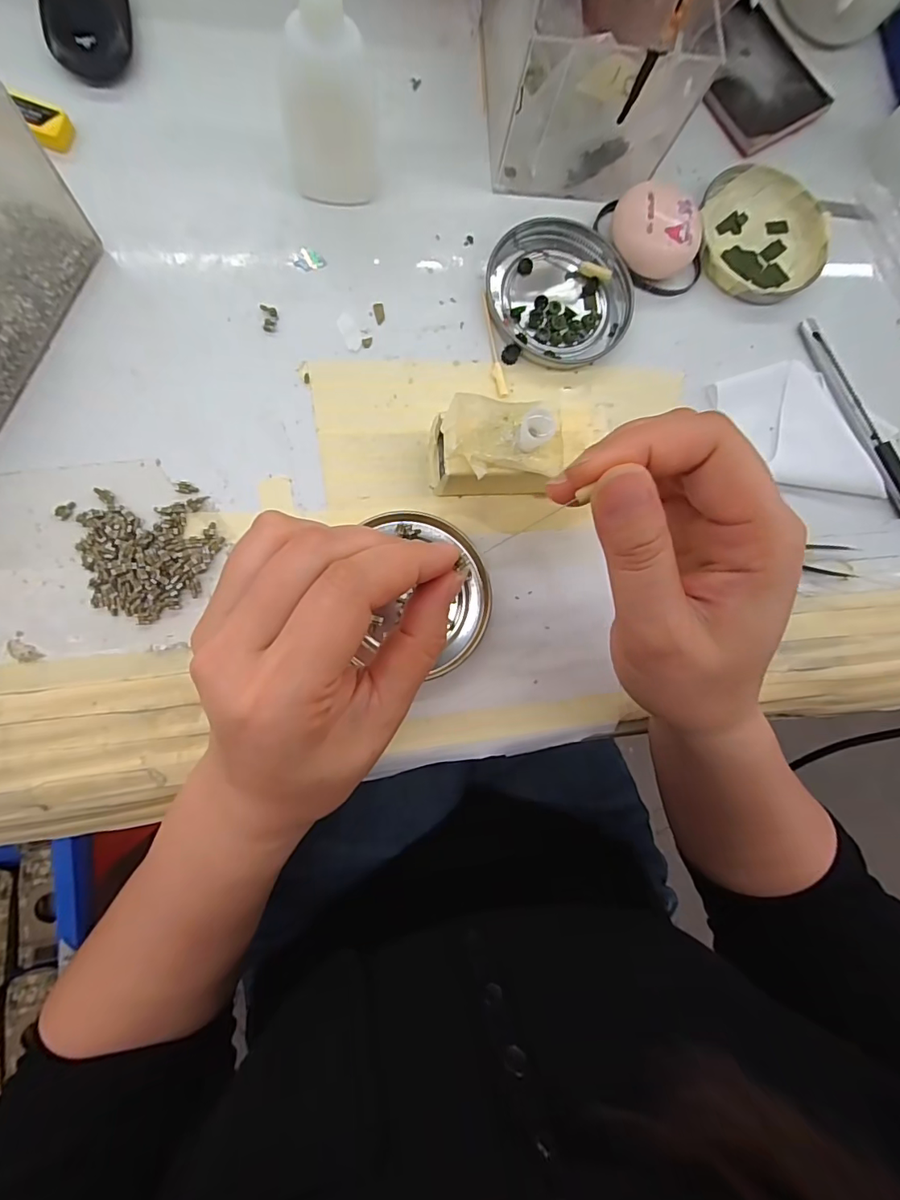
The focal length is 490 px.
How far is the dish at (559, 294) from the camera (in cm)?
26.5
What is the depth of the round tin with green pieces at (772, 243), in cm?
28.5
